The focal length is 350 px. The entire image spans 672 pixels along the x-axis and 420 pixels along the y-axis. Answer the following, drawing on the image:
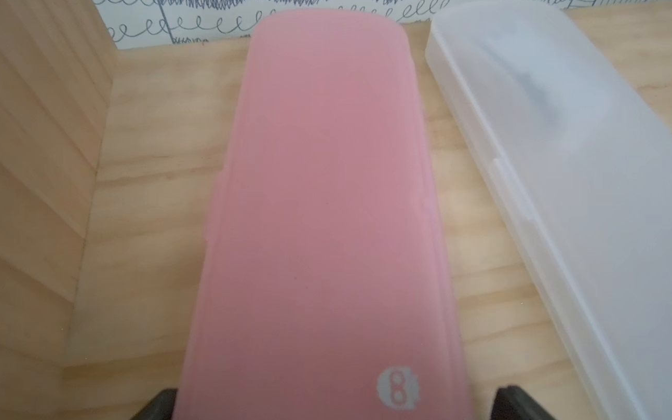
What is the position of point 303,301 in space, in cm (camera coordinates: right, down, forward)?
(-0.9, 2.3, 9.5)

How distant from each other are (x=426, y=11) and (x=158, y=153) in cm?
31.1

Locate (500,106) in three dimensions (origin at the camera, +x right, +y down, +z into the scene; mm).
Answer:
(67, -40, 142)

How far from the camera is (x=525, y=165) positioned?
0.126 m

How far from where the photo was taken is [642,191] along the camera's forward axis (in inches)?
4.74

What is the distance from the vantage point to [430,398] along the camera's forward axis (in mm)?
83

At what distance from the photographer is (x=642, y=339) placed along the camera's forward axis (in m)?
0.095

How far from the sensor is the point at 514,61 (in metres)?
0.156

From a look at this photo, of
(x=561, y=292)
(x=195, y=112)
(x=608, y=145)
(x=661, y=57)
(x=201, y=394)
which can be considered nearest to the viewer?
(x=201, y=394)

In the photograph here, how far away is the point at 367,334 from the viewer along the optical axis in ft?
0.299

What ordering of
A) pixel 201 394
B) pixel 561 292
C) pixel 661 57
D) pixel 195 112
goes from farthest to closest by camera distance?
pixel 661 57
pixel 195 112
pixel 561 292
pixel 201 394

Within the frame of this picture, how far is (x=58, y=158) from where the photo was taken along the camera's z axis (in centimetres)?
11.8

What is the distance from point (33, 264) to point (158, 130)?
72 millimetres

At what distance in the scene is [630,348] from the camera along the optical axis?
94mm

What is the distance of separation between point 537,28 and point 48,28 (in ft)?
0.672

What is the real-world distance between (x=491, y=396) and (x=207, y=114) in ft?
0.491

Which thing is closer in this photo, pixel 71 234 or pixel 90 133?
pixel 71 234

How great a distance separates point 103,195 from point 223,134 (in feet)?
0.167

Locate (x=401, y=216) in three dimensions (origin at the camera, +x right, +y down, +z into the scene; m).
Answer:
(0.021, 0.002, 0.111)

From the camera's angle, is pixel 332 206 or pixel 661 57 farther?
pixel 661 57

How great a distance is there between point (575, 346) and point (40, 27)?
0.198 m

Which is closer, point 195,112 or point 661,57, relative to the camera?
point 195,112

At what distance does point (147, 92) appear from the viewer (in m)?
0.165
